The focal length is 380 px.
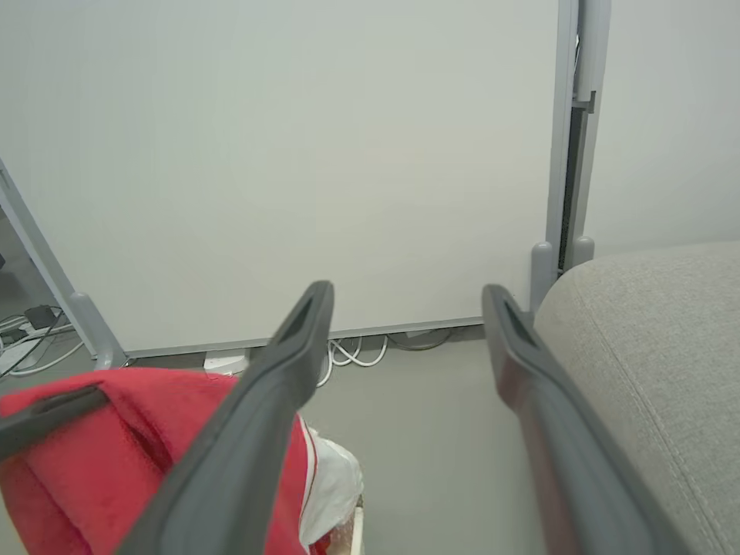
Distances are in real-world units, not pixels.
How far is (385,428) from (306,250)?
0.365 m

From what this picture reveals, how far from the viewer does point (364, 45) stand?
0.556 m

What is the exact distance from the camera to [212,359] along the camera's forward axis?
911mm

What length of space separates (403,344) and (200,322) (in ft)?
1.462

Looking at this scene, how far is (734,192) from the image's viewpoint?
60.0cm

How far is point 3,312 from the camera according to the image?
4.441 feet

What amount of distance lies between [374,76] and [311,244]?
1.036 feet

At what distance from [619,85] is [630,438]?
21.77 inches

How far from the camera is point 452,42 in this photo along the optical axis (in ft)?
1.774

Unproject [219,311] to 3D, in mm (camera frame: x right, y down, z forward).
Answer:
(-317, 72, 832)

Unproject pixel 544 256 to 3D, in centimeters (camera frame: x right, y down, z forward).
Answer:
(33.9, -4.2, 70.0)

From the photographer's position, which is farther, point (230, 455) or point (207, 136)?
point (207, 136)

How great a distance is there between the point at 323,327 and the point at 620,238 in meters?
0.768

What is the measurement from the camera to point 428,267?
0.738 meters

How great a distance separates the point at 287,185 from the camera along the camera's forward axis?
678 mm

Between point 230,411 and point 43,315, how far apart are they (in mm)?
1497

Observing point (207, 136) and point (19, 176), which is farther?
point (19, 176)

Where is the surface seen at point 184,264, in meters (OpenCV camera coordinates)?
(-0.364, -0.025, 0.779)

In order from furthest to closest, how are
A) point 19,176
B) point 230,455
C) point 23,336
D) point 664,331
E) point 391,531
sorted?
point 23,336, point 19,176, point 391,531, point 664,331, point 230,455

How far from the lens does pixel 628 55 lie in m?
0.520

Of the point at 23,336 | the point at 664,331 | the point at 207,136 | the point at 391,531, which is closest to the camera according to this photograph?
the point at 664,331

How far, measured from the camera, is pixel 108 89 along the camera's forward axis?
0.624 metres

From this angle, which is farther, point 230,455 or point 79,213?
point 79,213
